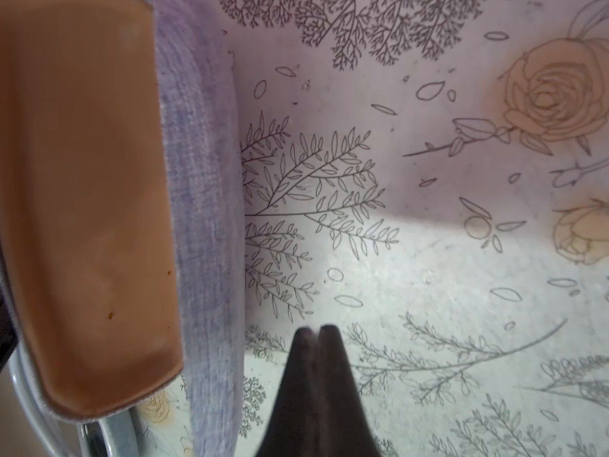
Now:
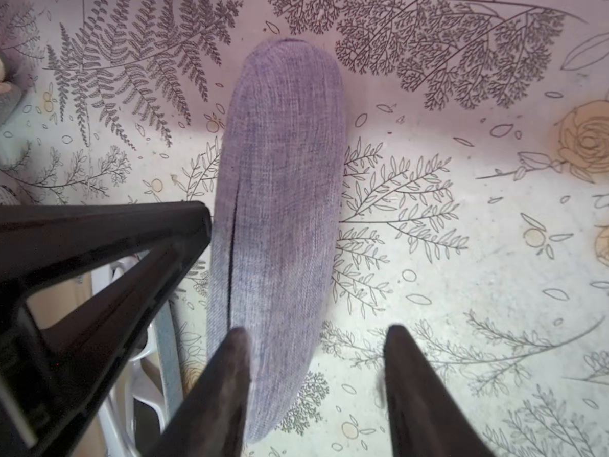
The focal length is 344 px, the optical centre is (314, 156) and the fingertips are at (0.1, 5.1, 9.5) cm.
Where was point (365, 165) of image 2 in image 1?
[271, 146]
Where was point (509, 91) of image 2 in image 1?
[437, 36]
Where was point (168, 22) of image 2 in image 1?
out of view
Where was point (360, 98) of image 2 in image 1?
[255, 60]
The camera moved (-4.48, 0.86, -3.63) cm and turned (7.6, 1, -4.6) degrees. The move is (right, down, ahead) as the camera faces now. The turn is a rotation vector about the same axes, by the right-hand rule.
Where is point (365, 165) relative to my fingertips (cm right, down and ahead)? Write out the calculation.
Match in image 1: (271, 146)
Lens distortion: small
Without the rotation = (271, 146) rotated by (-7.6, -1, 4.6) degrees = (264, 188)
Disparity in x = 264 - 365 = -101 px
Pixels from centre = 264 - 314 = -50 px
Depth = (focal length * move right - pixels from centre * move ahead) / disparity = (344 * (-4.48) - (-50) * (-3.63)) / (-101) = (-1541.12 - 181.5) / (-101) = -1722.62 / (-101) = 17.1 cm
Right of the camera = (x - centre x) * depth / focal length = (365 - 314) * 17.1 / 344 = 2.5 cm
Down from the camera = (y - centre y) * depth / focal length = (165 - 156) * 17.1 / 344 = 0.4 cm
From the fingertips = (right, down, depth) - fingertips = (2.5, 0.4, 17.1) - (0.1, 5.1, 9.5) = (2.4, -4.7, 7.6) cm
Would closing now pinch that exact spot? no
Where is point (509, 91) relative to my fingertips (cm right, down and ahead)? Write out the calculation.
Match in image 1: (437, 36)
Lens distortion: small
Without the rotation = (437, 36) rotated by (-7.6, -1, 4.6) degrees = (433, 95)
Disparity in x = 433 - 509 = -76 px
Pixels from centre = 433 - 314 = 119 px
Depth = (focal length * move right - pixels from centre * move ahead) / disparity = (344 * (-4.48) - 119 * (-3.63)) / (-76) = (-1541.12 - (-431.97)) / (-76) = -1109.15 / (-76) = 14.6 cm
Right of the camera ~ 8.3 cm
Down from the camera ~ -2.6 cm
From the fingertips = (right, down, depth) - fingertips = (8.3, -2.6, 14.6) - (0.1, 5.1, 9.5) = (8.2, -7.7, 5.1) cm
Would closing now pinch that exact spot? no
